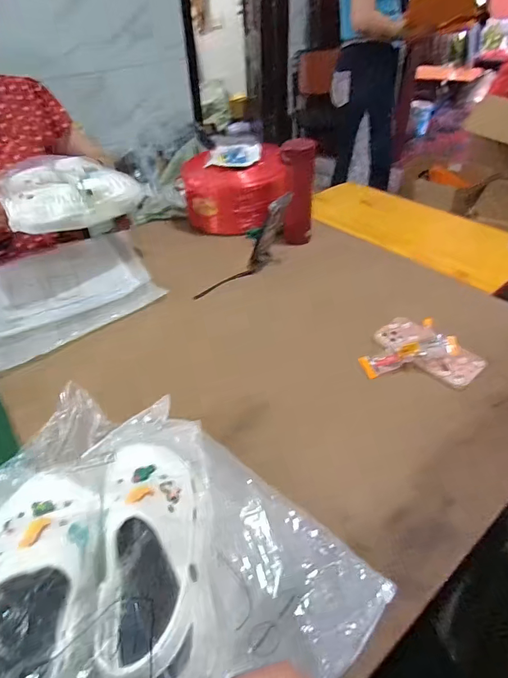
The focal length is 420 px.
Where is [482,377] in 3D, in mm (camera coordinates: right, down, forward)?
(341, 58, 621)

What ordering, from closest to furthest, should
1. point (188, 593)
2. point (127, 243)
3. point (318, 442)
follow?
point (188, 593)
point (318, 442)
point (127, 243)

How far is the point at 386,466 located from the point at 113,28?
2330 mm

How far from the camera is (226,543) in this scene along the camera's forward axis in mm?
456

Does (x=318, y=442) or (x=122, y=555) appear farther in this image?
(x=318, y=442)

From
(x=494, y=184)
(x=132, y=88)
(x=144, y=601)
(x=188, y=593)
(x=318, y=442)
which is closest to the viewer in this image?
(x=144, y=601)

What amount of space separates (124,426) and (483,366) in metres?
0.535

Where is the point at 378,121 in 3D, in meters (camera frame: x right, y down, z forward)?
(0.474, -0.829, 1.582)

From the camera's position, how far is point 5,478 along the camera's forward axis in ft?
1.543

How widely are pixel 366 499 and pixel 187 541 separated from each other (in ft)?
0.774

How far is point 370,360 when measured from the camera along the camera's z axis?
65.0 centimetres

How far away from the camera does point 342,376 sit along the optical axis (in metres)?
0.611

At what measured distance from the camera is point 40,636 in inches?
12.73

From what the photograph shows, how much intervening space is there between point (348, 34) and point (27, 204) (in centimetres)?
134.7

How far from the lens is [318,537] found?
0.456m

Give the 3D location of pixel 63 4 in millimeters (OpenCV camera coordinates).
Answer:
(-822, -1446, 1795)

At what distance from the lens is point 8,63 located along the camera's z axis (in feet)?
5.651

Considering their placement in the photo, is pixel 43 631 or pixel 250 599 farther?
pixel 250 599

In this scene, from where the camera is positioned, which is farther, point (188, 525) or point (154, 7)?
point (154, 7)

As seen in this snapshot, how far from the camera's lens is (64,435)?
570 millimetres

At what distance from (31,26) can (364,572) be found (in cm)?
227.6

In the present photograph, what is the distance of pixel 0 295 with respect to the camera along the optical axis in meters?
0.810

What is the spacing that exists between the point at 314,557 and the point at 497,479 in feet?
0.827
